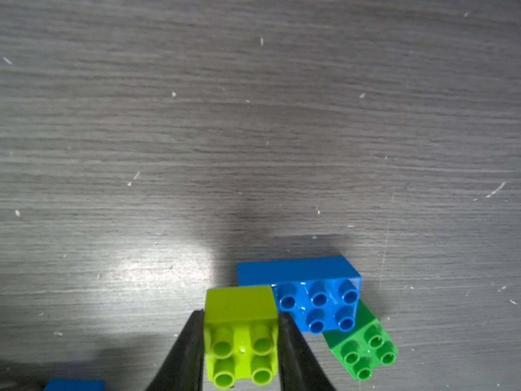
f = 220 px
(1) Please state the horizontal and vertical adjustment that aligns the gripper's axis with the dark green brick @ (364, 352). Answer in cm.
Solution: The in-plane displacement from the gripper axis to the dark green brick @ (364, 352) amounts to 6.7 centimetres to the right and 4.3 centimetres down.
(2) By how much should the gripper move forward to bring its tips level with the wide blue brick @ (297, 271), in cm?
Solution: 2.4 centimetres in the pointing direction.
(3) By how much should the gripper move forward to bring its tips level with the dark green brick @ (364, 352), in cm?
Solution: 1.4 centimetres in the pointing direction.
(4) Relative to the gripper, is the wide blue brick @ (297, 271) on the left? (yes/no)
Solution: no
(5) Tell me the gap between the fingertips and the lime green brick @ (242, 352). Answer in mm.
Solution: The fingertips are 11 millimetres from the lime green brick @ (242, 352).
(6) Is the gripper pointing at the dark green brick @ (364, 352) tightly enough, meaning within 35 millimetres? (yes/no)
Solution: no
